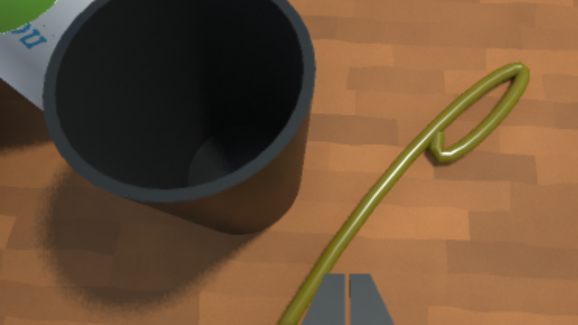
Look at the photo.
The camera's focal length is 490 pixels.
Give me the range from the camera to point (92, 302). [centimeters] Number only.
18.9
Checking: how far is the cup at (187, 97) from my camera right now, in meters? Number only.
0.179
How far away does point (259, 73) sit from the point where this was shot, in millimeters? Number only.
168
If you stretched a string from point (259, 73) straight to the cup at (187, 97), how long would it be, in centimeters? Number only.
2.9
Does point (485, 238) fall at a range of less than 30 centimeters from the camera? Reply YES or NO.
YES
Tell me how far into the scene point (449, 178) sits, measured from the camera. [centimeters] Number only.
19.0
